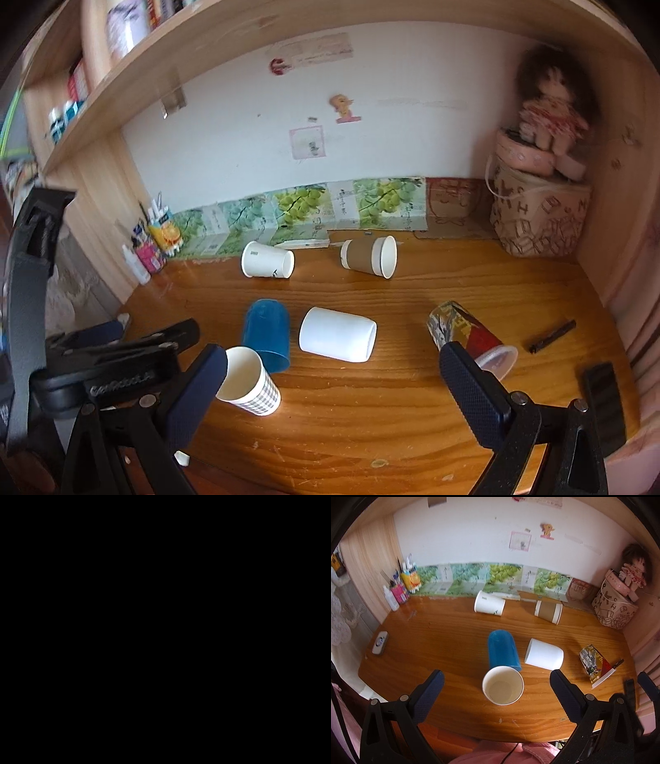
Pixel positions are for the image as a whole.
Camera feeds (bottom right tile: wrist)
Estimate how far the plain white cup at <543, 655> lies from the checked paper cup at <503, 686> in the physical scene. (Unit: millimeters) Approximately 117 mm
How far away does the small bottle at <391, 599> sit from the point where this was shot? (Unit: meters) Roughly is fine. Approximately 0.39 m
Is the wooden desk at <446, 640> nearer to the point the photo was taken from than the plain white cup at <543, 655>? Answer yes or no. No
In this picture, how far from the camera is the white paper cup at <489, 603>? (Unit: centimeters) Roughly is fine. Approximately 37 cm
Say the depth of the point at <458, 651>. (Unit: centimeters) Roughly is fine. Approximately 33 cm
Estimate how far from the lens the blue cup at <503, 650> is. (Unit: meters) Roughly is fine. Approximately 0.27 m
